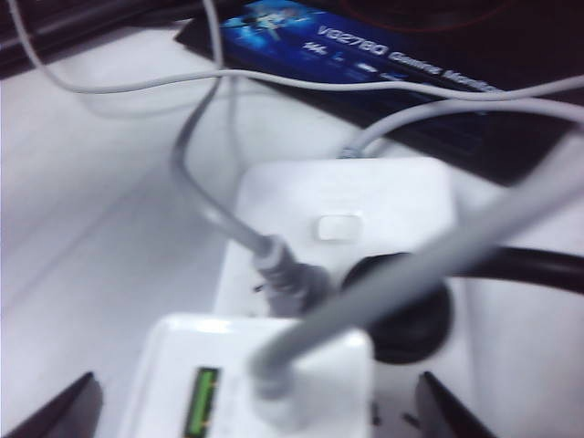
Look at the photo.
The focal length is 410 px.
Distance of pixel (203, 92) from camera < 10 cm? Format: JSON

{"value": false}

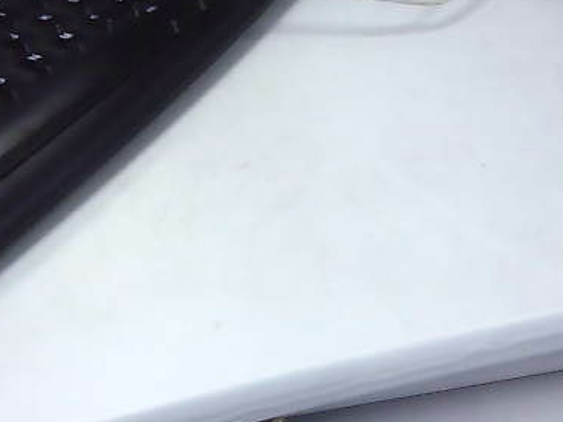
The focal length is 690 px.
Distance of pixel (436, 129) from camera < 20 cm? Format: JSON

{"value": false}

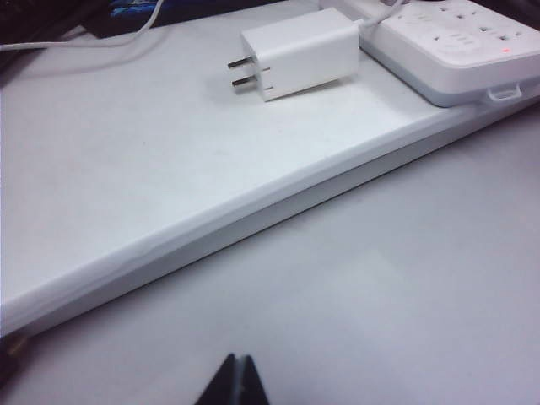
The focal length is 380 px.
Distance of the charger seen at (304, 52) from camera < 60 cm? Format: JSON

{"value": true}

